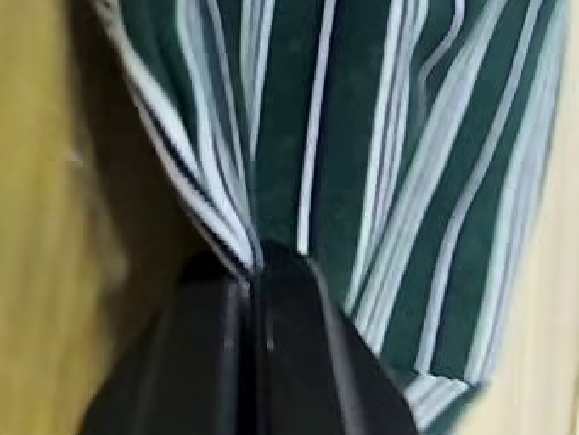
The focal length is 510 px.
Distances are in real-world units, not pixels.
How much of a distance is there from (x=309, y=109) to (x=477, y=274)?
0.093 metres

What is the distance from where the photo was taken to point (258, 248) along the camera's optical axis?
0.080 meters

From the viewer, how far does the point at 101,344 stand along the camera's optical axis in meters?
0.093

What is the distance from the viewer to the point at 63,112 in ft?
0.284

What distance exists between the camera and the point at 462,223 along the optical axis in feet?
0.583

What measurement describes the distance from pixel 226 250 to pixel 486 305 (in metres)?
0.129

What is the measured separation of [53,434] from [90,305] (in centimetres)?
2.4

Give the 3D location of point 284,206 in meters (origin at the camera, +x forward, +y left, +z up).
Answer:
(0.114, 0.001, 0.002)

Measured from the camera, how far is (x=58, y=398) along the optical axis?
87 millimetres

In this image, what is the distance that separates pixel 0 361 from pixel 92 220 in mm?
29

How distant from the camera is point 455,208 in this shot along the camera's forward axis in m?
0.176

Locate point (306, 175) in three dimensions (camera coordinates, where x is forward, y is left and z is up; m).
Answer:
(0.118, -0.004, 0.009)

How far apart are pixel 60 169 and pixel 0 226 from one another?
1.4 centimetres

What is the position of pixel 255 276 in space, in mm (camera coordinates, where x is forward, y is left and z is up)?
(75, 5, -9)

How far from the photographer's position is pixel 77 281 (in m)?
0.089

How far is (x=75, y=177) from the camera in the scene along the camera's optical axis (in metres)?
0.088

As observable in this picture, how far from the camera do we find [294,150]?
0.386 feet
